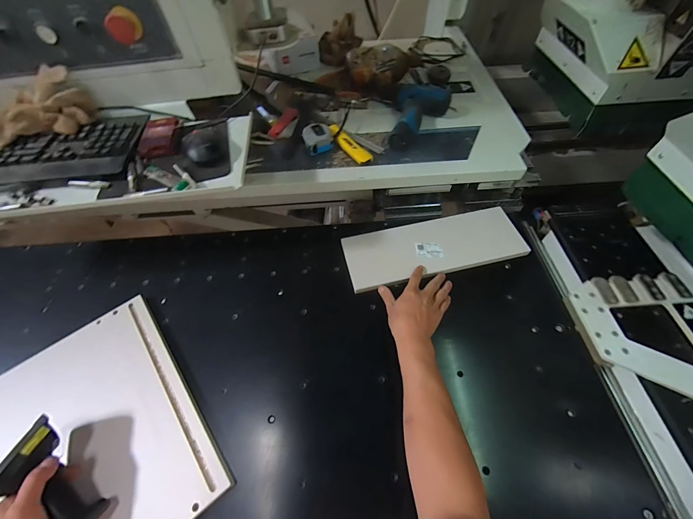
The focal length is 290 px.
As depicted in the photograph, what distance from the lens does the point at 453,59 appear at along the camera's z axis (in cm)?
87.9

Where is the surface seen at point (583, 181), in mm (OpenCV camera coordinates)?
(800, -264, 993)

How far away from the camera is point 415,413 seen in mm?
433

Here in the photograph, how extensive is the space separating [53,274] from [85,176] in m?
0.342

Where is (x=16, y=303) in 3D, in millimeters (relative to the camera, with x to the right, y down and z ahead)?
(-731, 97, 652)

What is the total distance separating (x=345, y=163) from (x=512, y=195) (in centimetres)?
45.2

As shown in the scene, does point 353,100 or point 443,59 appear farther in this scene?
point 443,59

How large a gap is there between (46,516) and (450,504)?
51.9 centimetres

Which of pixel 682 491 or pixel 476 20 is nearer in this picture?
pixel 682 491

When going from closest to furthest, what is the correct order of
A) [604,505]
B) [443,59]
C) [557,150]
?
[604,505] < [443,59] < [557,150]

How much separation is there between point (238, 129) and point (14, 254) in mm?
671

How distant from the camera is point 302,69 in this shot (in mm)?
834

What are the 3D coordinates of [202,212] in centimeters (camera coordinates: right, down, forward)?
(-52.5, -17.3, 107.8)

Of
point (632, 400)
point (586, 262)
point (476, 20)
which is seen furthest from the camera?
point (476, 20)

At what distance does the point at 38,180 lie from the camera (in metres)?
0.510

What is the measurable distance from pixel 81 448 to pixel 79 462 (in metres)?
0.024

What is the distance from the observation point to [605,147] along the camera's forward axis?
90.8 centimetres

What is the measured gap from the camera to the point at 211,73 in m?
0.562

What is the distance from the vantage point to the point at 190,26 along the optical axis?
49.5 centimetres

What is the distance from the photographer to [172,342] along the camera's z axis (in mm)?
577

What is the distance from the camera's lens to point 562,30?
724 millimetres

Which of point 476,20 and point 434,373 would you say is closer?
point 434,373

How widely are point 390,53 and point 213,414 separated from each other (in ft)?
3.007
